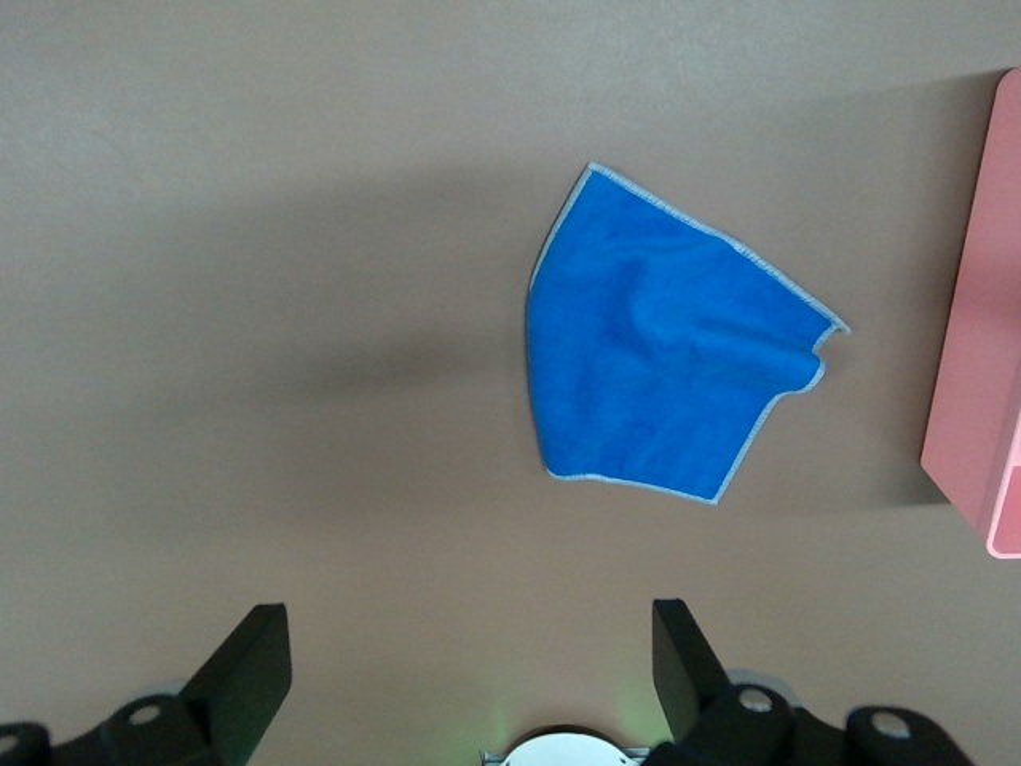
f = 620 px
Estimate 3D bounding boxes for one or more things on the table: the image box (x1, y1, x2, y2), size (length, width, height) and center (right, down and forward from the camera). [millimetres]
blue cloth: [528, 164, 847, 503]; [225, 224, 22]; [108, -11, 475] mm

